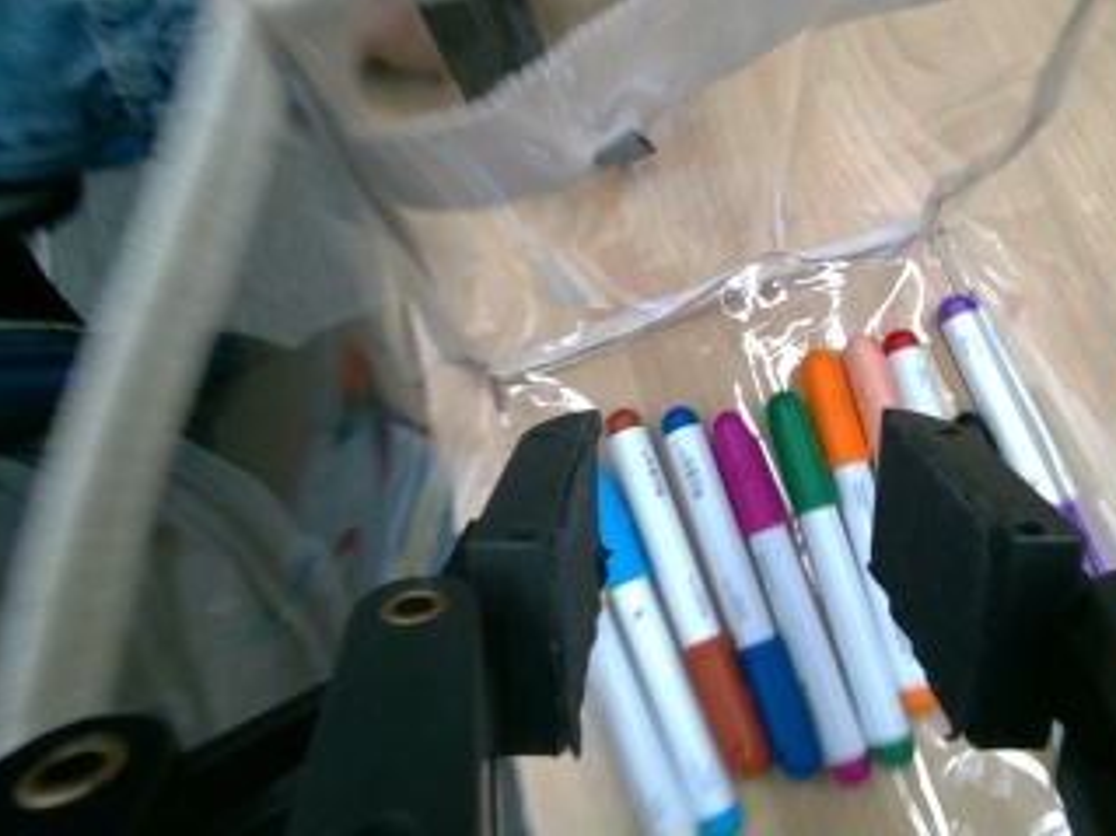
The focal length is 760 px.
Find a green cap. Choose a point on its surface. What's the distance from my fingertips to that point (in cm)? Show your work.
Where the fingertips would meet: pixel (733, 459), depth ~ 11.2 cm
Green cap: pixel (802, 459), depth ~ 27.5 cm
Forward = object depth - fingertip depth = 27.5 - 11.2 = 16.3 cm
Right of the fingertips ~ 3.8 cm
Down from the fingertips ~ 1.0 cm
Straight-line distance = sqrt(forward**2 + right**2 + down**2) = sqrt(16.3**2 + 3.8**2 + 1.0**2) = 16.8 cm
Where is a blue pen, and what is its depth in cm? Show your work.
Location: (764, 659)
Opposite edges: (673, 412), (807, 776)
Size in pixels = sqrt((807 - 673)**2 + (776 - 412)**2) = 388 px
Real size ~ 13.2 cm
Depth = focal length * real size / size in pixels = 760 * 13.2 / 388 = 25.9 cm
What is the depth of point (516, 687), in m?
0.076
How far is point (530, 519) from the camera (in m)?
0.077
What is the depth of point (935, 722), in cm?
26.3
